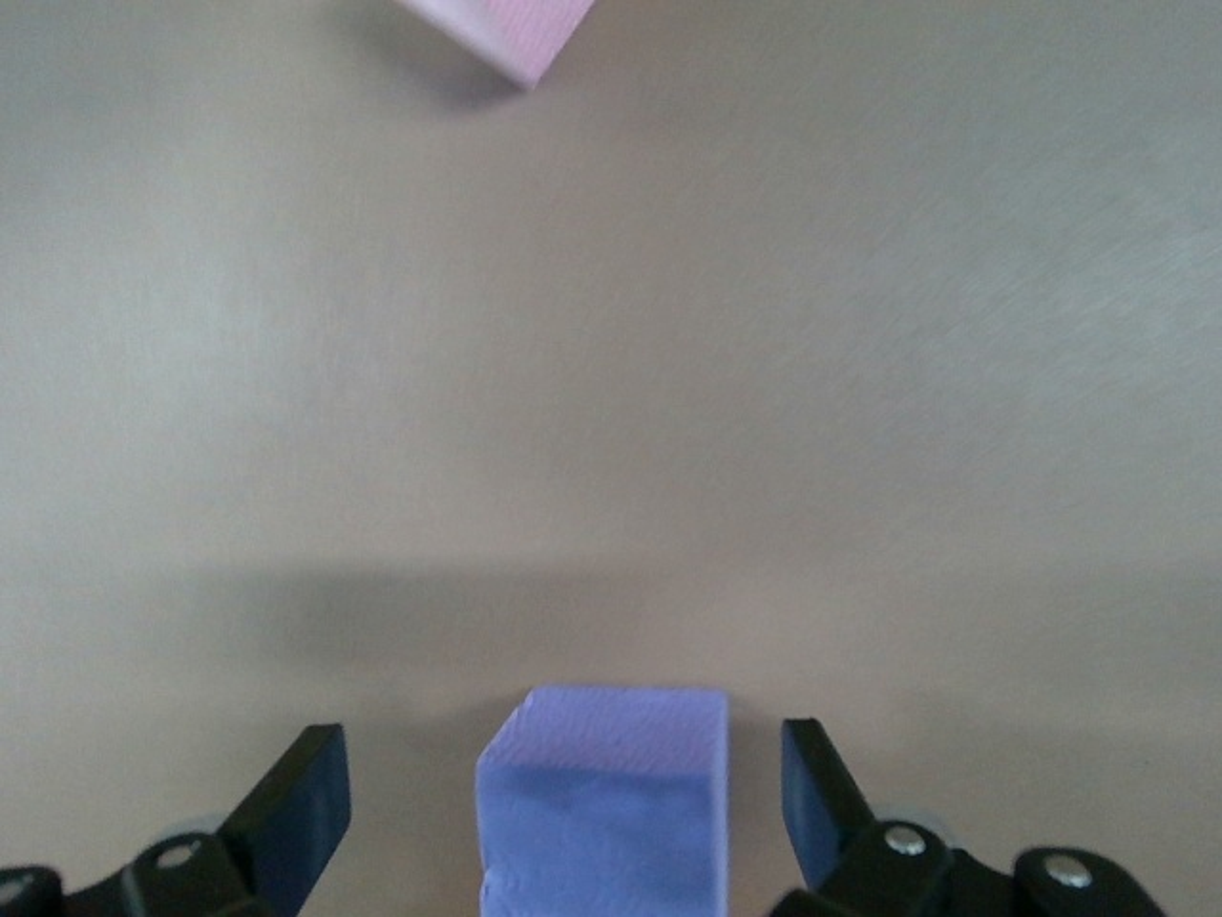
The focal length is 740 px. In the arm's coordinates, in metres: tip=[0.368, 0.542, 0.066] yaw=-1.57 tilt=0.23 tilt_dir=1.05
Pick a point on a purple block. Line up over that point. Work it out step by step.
Purple block: pixel (608, 799)
Going straight down, the gripper lands at: (620, 654)
Gap right in the image ≈ 0.007 m
Gap up in the image ≈ -0.019 m
Image right, in the arm's axes = (cos(yaw), sin(yaw)) = (cos(-1.57), sin(-1.57)) = (0.001, -1.000)
Image up, in the arm's axes = (-sin(yaw), cos(yaw)) = (1.000, 0.001)
Move = gap right · image right + gap up · image up = 0.007 · (0.001, -1.000) + (-0.019) · (1.000, 0.001) = (-0.019, -0.007) m
Goal = tip + move = (0.368, 0.542) + (-0.019, -0.007) = (0.349, 0.535) m
Distance to move = √((-0.019)² + (-0.007)²) = 0.02025 m
Lined up to begin with (within 0.02 m)? 0.02025 ≥ 0.02, so no
